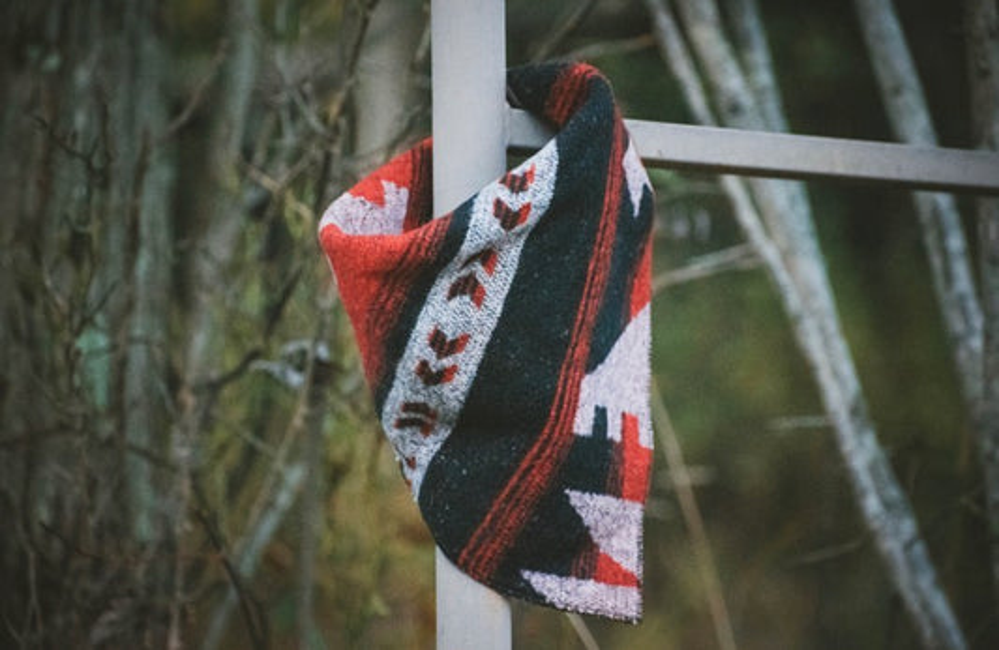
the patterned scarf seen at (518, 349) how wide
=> 22.6 cm
